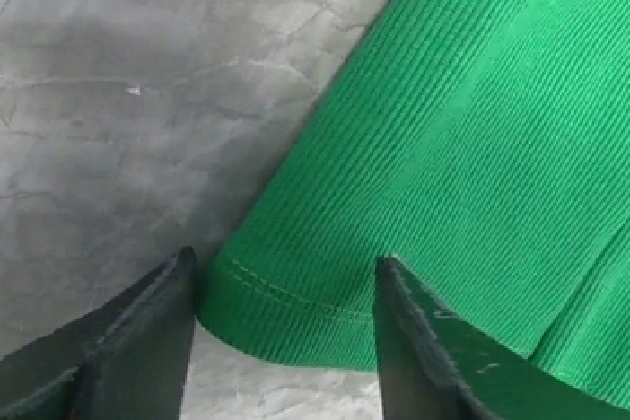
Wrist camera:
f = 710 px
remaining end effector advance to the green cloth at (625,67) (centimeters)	4.5
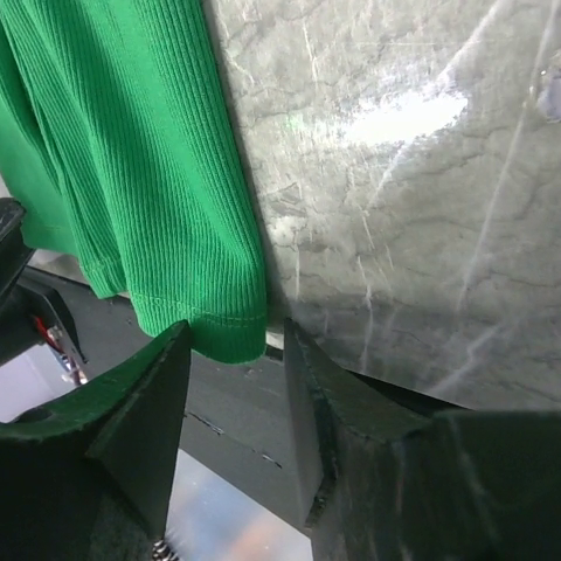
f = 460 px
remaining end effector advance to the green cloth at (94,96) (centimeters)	4.6
